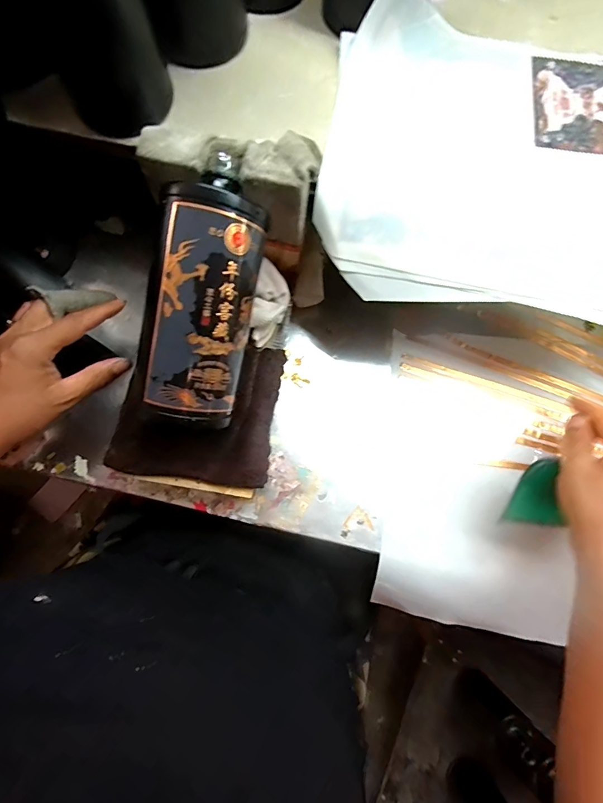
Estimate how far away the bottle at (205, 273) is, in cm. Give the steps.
Endpoints: (223, 151), (179, 420)
Real size: about 19.7 cm
Apparent size = sqrt((223 - 179)^2 + (420 - 151)^2) = 273 px
Focal length: about 390 px
Depth = focal length * real size / apparent size = 390 * 19.7 / 273 = 28.1 cm
